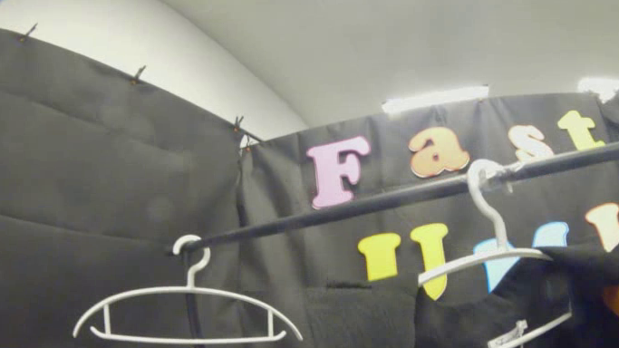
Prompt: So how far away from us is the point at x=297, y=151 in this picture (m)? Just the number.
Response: 1.40

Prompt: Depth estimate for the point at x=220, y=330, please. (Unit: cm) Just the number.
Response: 90

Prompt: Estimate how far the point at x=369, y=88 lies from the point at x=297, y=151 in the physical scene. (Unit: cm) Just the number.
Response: 190

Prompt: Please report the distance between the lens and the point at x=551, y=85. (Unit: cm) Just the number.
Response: 211

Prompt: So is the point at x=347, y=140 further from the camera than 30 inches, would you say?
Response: yes

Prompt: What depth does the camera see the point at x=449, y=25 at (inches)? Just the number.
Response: 77

